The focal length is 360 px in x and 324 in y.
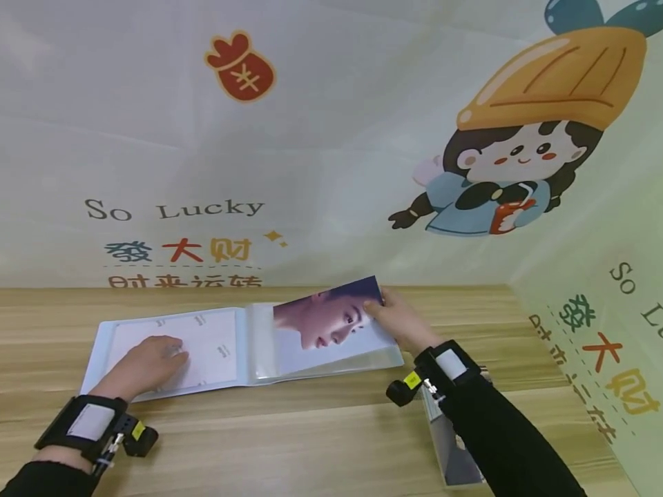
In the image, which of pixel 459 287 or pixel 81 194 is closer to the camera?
pixel 81 194

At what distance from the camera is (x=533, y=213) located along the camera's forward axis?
57.5 centimetres

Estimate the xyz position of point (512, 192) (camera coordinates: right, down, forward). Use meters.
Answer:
(0.269, -0.092, 0.521)

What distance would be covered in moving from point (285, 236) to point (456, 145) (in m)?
0.284

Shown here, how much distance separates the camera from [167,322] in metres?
0.582

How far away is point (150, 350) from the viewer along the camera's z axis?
0.456 meters

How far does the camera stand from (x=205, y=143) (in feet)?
1.233

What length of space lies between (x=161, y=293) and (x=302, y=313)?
0.265m

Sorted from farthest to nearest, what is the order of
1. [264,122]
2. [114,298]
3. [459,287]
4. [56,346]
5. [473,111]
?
[459,287] → [114,298] → [56,346] → [473,111] → [264,122]

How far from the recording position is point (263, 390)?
0.528 meters

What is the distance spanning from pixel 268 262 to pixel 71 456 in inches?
13.98

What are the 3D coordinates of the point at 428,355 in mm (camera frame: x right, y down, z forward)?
(117, 145, 428)

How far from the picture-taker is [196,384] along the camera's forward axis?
514mm

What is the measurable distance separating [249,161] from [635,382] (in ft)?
2.019

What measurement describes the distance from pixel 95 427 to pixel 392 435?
362 mm

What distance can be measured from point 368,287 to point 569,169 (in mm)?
349

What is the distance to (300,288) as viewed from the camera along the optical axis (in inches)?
26.54

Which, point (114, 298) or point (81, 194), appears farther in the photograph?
point (114, 298)

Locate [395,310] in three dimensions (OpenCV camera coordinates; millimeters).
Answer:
(87, 94, 480)

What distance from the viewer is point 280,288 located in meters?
0.674

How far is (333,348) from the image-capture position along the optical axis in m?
0.515

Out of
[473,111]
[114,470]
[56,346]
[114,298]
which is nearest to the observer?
[473,111]

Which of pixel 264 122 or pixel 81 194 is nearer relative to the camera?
pixel 264 122
